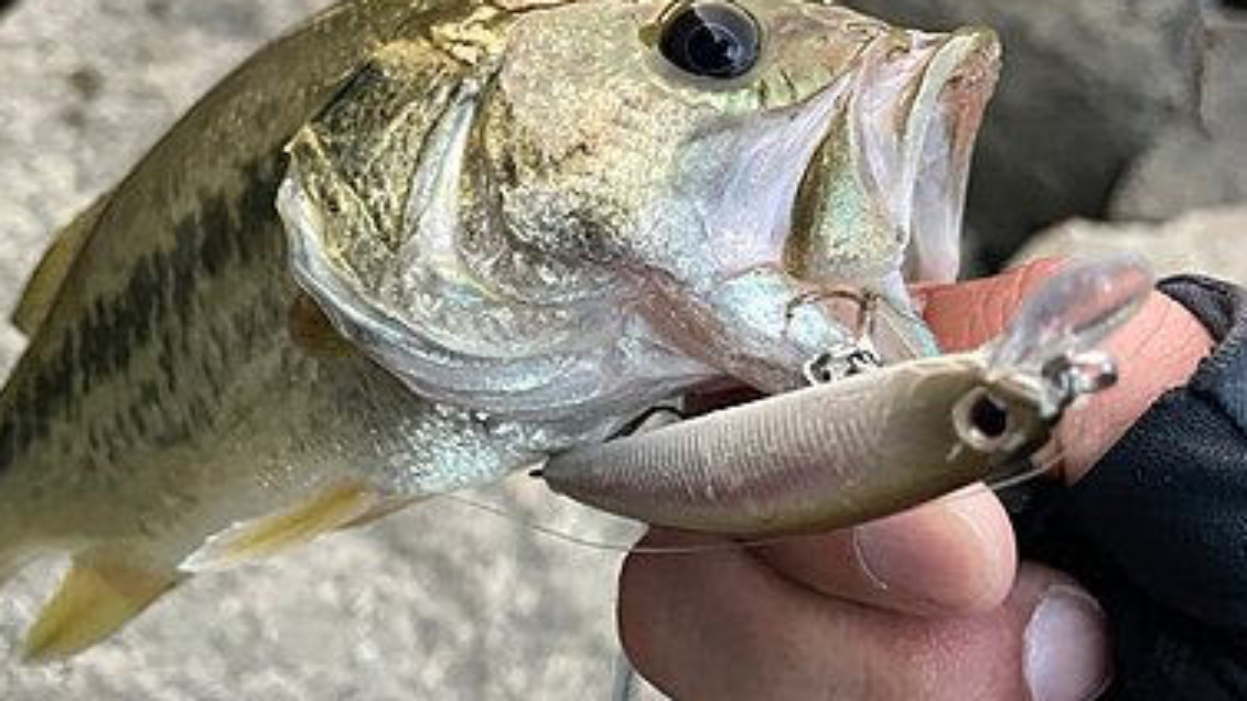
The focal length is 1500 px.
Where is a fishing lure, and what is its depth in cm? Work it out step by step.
Location: (868, 421)
Edges: (583, 500), (1146, 295)
Apparent size = sqrt((1146 - 583)**2 + (500 - 295)**2) = 599 px
Real size ~ 7.0 cm
Distance = focal length * real size / apparent size = 1500 * 7.0 / 599 = 17.5 cm
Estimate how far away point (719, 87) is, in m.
0.223
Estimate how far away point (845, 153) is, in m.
0.211
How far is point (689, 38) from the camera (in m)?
0.226
